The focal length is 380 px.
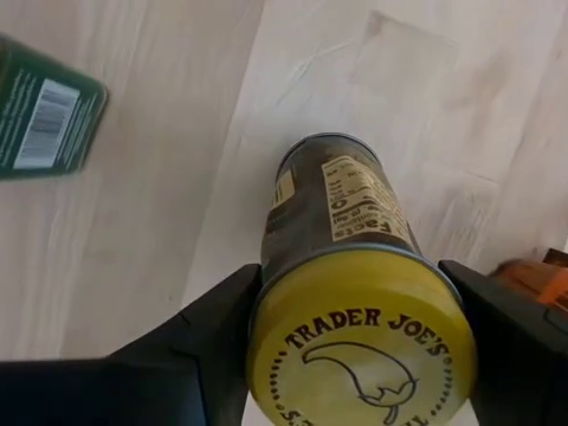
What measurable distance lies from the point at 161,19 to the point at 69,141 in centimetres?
6.6

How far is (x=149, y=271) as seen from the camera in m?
0.19

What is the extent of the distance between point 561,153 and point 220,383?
209 mm

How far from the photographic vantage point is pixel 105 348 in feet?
0.62

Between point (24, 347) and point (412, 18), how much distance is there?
9.40 inches

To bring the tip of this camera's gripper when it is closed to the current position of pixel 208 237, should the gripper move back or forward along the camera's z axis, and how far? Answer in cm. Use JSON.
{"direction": "forward", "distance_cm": 7.7}

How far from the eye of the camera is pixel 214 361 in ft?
0.22

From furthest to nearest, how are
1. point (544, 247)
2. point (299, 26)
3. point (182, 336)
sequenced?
1. point (544, 247)
2. point (299, 26)
3. point (182, 336)

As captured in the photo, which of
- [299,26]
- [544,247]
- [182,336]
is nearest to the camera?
[182,336]

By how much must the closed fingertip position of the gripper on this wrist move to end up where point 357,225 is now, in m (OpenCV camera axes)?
(-0.001, -0.016, -0.020)

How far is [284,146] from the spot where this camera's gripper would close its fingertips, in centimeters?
9.1

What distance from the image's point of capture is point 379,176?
0.426ft

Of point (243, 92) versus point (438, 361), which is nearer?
point (438, 361)

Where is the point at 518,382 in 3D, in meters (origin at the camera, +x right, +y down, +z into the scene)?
(0.042, 0.030, 0.065)

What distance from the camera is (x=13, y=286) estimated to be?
7.18 inches

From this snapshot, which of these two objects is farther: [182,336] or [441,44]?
[441,44]

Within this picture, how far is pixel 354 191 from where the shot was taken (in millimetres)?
108

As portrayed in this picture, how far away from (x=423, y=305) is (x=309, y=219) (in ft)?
0.13

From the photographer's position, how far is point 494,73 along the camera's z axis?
184 millimetres

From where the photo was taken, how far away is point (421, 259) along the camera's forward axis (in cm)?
7.7

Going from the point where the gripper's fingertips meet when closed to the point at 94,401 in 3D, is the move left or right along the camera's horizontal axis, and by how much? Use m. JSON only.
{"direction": "left", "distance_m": 0.037}

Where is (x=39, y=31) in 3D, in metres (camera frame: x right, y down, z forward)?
(-0.102, -0.076, 0.168)

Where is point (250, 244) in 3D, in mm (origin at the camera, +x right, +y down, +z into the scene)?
(-16, 15, 187)

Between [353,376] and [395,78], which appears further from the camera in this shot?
[395,78]

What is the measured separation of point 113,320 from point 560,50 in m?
0.26

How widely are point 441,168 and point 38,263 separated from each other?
19.6 cm

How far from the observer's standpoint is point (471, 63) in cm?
18.2
